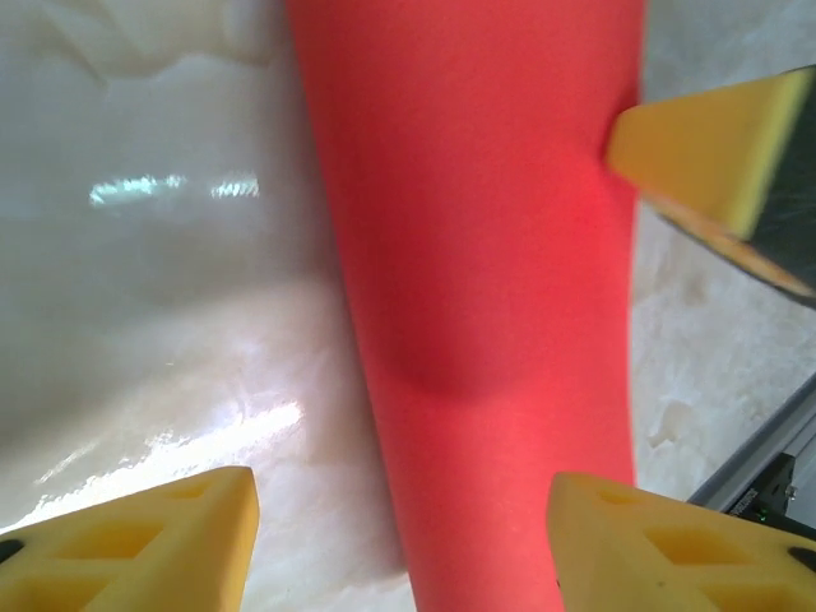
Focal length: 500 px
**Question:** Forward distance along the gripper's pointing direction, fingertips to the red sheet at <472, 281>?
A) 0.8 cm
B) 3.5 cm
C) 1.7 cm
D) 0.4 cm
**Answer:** B)

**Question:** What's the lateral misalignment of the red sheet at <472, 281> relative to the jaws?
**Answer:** 1.5 cm right

